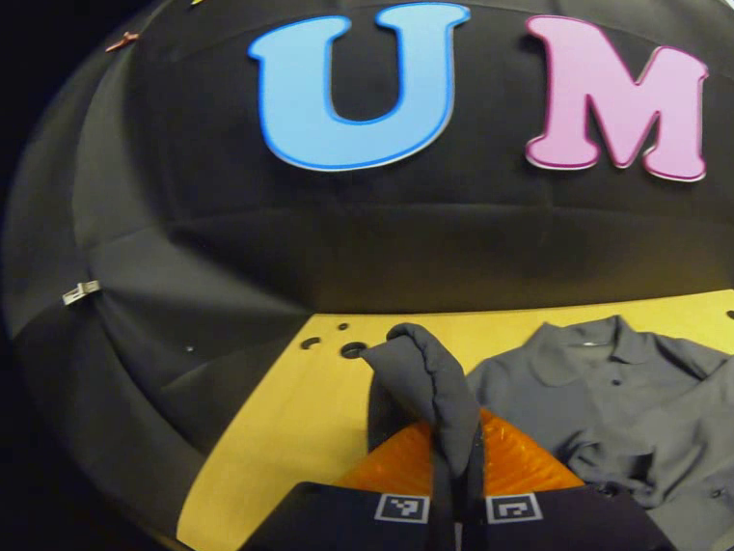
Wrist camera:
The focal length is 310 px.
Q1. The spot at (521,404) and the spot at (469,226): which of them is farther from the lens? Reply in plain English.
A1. The spot at (469,226) is the more distant one.

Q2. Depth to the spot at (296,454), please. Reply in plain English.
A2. Roughly 0.331 meters.

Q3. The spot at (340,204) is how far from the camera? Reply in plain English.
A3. 0.485 meters or so.

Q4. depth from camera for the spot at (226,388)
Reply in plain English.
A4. The camera is 0.656 meters from the spot at (226,388).

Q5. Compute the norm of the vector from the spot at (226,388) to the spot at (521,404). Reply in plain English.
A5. 0.650 meters

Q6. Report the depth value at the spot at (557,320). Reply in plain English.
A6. The depth is 0.499 meters.

